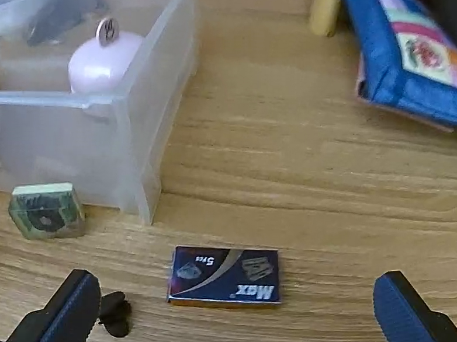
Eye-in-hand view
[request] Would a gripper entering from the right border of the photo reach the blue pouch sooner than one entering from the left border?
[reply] yes
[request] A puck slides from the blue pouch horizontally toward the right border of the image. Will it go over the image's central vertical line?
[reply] no
